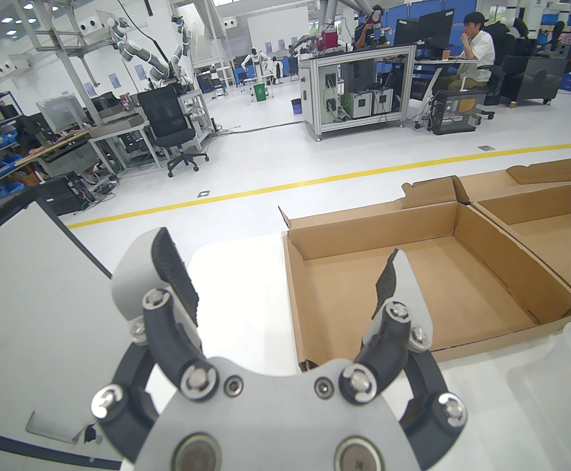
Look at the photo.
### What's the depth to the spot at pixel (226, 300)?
37.9 cm.

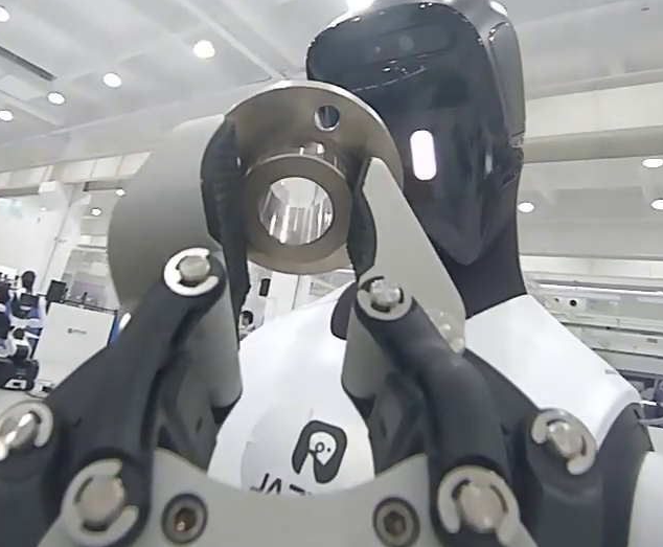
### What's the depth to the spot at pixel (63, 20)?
458.5 cm.

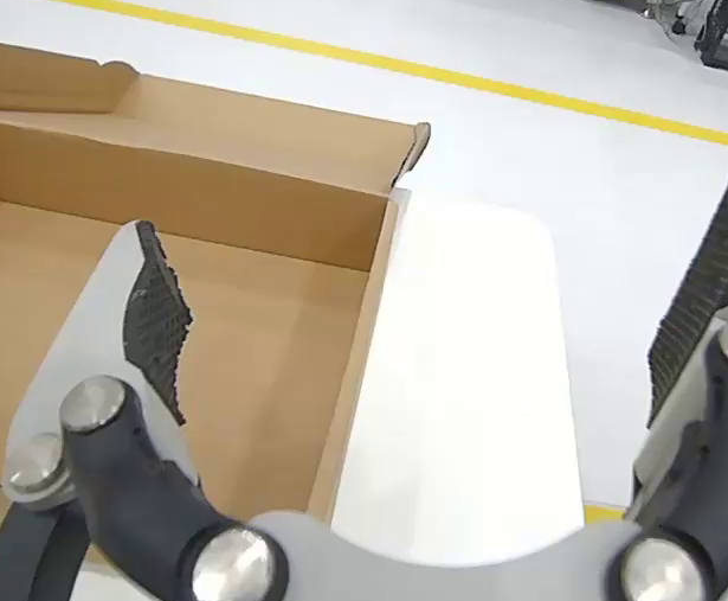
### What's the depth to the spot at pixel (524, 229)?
46.4 cm.

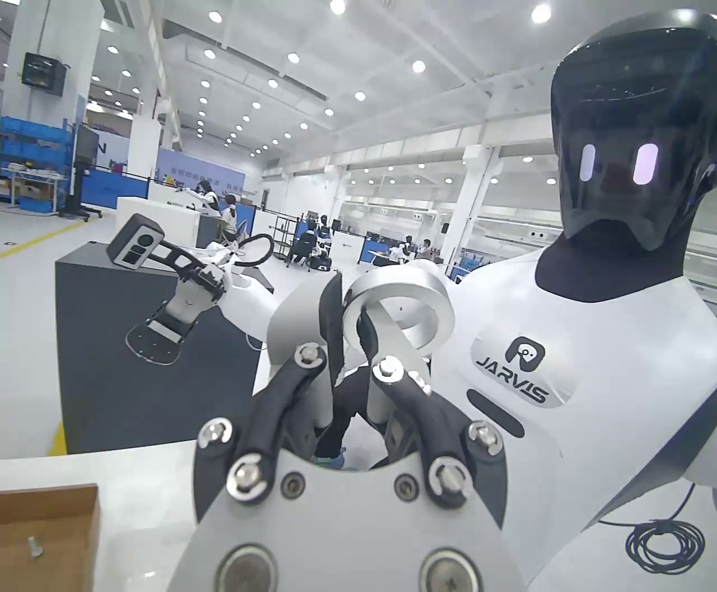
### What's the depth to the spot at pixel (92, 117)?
575.6 cm.

